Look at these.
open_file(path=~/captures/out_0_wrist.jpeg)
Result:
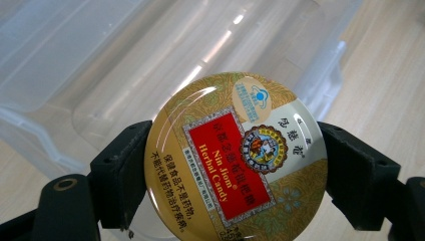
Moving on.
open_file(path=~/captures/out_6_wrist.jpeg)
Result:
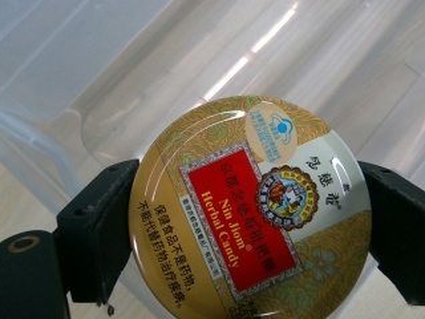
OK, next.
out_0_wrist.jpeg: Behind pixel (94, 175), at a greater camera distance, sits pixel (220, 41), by 20.0 centimeters.
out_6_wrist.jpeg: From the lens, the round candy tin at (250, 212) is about 7.7 centimeters away.
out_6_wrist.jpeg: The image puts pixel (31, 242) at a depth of 6.5 centimeters.
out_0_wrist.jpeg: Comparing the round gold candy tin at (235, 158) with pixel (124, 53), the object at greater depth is pixel (124, 53).
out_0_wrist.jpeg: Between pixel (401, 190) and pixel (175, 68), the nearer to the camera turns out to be pixel (401, 190).
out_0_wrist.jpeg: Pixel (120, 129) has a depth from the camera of 23.8 centimeters.
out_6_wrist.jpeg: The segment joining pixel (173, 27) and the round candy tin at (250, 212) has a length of 20.0 centimeters.
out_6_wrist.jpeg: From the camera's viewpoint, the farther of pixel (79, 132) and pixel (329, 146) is pixel (79, 132).
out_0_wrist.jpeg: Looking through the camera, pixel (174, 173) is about 7.8 centimeters away.
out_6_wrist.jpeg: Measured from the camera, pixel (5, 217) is 21.3 centimeters away.
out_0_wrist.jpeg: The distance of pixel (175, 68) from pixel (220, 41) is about 6.4 centimeters.
